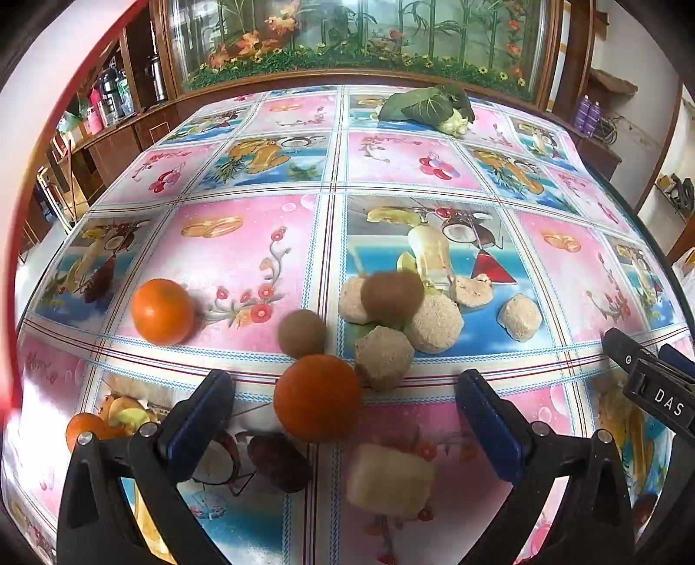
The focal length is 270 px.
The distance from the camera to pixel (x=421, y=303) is 10.8 cm.
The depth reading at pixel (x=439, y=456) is 9.2 cm.
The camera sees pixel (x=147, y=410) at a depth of 9.9 cm.
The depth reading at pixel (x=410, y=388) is 11.1 cm.
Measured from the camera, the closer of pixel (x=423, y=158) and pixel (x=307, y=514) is pixel (x=307, y=514).
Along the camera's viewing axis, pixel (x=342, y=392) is 8.7 cm out.
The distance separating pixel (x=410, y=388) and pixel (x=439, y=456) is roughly 3.4 cm.
